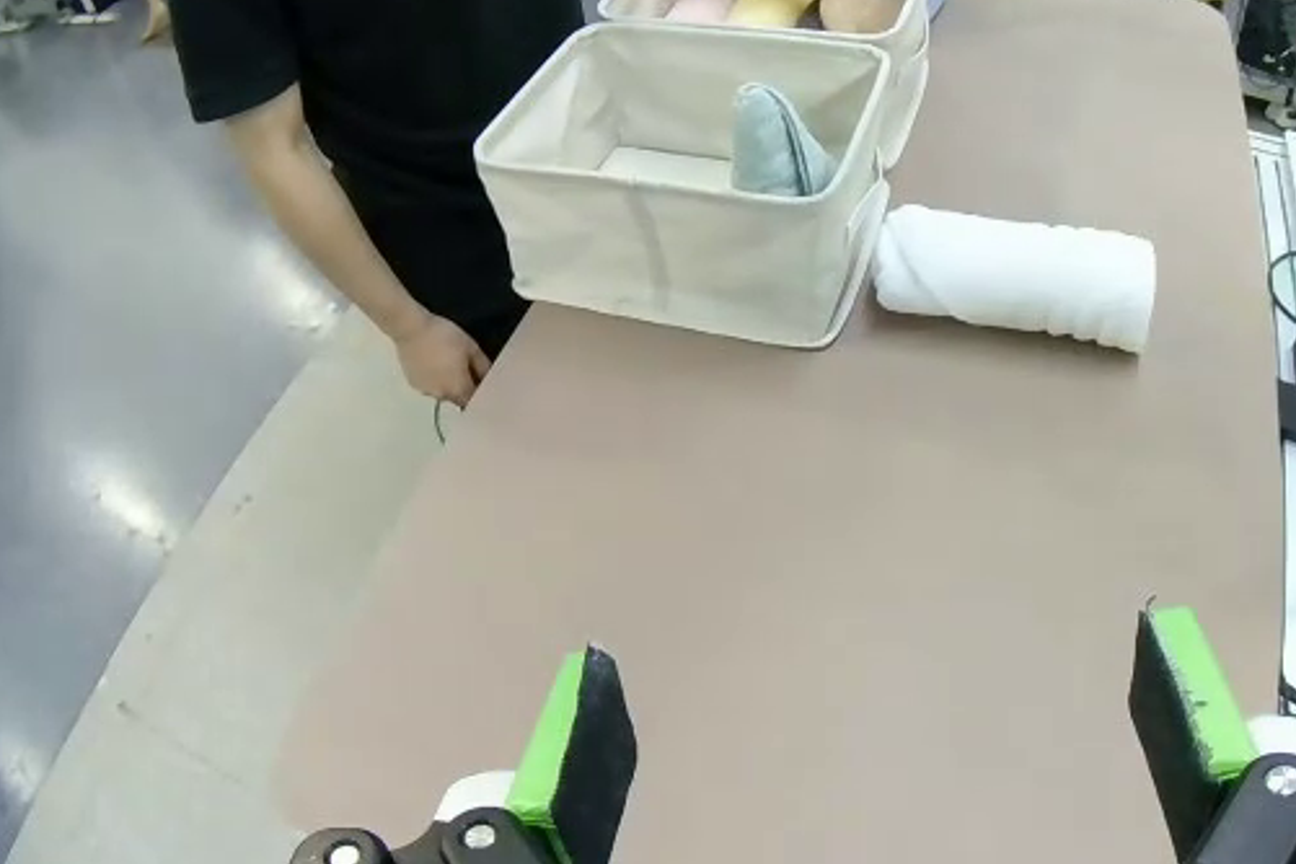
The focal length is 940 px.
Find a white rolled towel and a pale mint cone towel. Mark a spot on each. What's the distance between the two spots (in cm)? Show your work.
White rolled towel: pixel (1017, 272), depth: about 65.9 cm
Pale mint cone towel: pixel (777, 146), depth: about 59.9 cm
Gap in the image plane: about 18.9 cm
Depth gap = 65.9 - 59.9 = 6.0 cm
Straight-line distance = sqrt(gap in the image plane^2 + depth gap^2) = sqrt(18.9^2 + 6.0^2) = 19.8 cm
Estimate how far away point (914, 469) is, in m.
0.635
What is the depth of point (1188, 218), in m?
0.795
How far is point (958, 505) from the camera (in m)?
0.614
